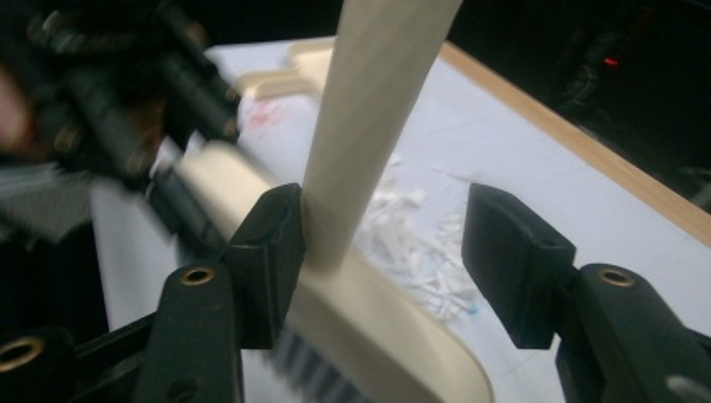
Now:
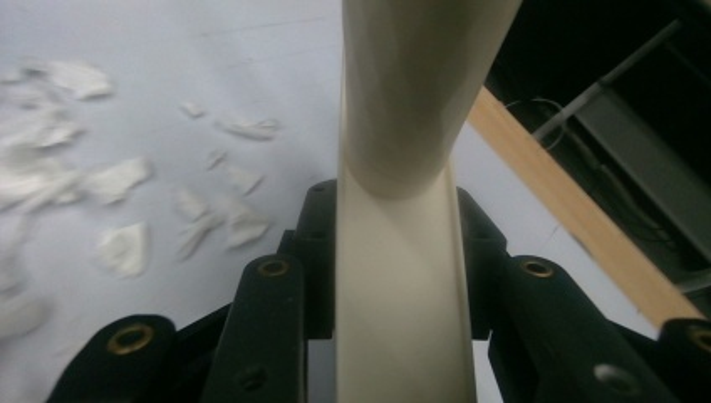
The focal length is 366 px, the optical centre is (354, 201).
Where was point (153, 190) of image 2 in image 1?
[444, 199]
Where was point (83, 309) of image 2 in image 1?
[428, 243]
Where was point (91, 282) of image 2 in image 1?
[429, 233]
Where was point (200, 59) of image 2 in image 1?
[449, 140]
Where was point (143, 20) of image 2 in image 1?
[419, 123]
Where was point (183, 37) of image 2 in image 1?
[439, 130]
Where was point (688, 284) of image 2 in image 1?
out of view
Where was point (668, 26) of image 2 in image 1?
out of view
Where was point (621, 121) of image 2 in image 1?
out of view
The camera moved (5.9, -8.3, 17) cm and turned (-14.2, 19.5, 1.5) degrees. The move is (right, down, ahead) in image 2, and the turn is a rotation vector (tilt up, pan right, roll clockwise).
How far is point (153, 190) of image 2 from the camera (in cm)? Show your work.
Match in image 1: (444, 199)
Lens distortion: small
Corrected for the turn = (444, 199) rotated by (14.2, -19.5, -1.5) degrees = (316, 106)
Disparity in x = 316 - 153 = 163 px
Pixels from centre = 316 - 354 = -38 px
Depth = (focal length · move right - pixels from centre · move ahead) / disparity = (366 · 5.9 - (-38) · 17) / 163 = (2159.4 - (-646)) / 163 = 2805.4 / 163 = 17.2 cm
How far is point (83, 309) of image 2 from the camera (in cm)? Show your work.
Match in image 1: (428, 243)
Lens distortion: small
Corrected for the turn = (428, 243) rotated by (14.2, -19.5, -1.5) degrees = (301, 151)
Disparity in x = 301 - 83 = 218 px
Pixels from centre = 301 - 354 = -53 px
Depth = (focal length · move right - pixels from centre · move ahead) / disparity = (366 · 5.9 - (-53) · 17) / 218 = (2159.4 - (-901)) / 218 = 3060.4 / 218 = 14.0 cm
